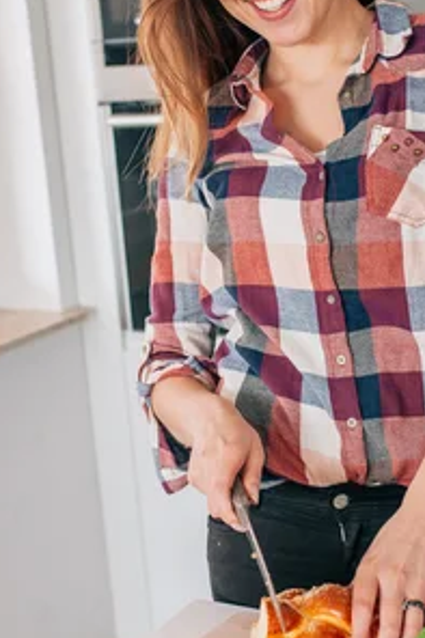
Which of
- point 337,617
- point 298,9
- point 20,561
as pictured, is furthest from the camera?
point 20,561

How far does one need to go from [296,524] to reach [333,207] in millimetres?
371

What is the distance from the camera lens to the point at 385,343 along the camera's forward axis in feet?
4.62

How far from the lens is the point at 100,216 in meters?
2.54

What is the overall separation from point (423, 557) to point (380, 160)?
473mm

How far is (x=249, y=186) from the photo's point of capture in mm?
1461

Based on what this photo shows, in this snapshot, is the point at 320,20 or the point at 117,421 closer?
the point at 320,20

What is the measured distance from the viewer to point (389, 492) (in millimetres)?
1444

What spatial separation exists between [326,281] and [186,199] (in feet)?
0.66

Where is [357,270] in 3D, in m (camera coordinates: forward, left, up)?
(1.41, -0.16, 0.05)

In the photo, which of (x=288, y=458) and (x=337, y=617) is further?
(x=288, y=458)

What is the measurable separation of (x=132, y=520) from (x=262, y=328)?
1283 mm

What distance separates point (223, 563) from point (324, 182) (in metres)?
0.47

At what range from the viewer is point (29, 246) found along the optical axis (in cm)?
260

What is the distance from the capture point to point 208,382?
1.53 meters

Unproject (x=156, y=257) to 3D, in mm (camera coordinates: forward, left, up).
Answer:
(1528, 67, 73)

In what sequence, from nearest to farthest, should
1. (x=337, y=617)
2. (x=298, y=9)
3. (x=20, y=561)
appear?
(x=337, y=617), (x=298, y=9), (x=20, y=561)

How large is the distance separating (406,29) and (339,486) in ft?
1.68

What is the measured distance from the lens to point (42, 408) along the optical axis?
8.36 feet

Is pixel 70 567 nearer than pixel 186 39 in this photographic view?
No

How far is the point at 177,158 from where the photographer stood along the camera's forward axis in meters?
1.50

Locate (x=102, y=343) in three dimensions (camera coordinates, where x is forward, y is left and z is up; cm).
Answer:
(262, 23, -5)

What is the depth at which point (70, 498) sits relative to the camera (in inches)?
104
